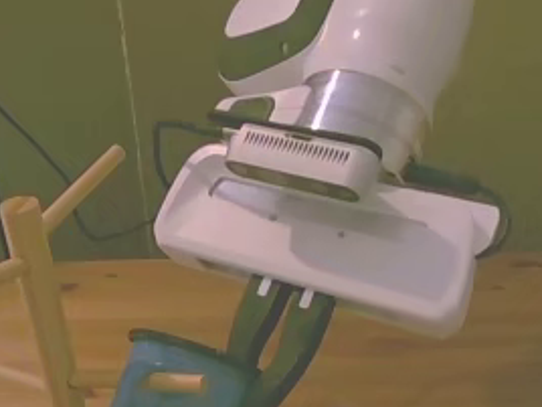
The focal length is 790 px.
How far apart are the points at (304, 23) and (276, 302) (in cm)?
18.4
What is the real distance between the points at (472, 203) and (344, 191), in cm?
7.4
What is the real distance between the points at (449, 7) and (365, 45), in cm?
6.3
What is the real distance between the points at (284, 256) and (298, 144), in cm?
7.0
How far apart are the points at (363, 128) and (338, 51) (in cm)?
5.9
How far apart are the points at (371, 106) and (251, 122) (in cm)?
7.5
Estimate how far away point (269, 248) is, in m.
0.47
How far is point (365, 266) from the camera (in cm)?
44.8
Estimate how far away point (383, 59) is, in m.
0.47
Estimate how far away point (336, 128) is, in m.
0.46
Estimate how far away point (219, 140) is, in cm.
50.0
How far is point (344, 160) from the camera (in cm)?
46.5
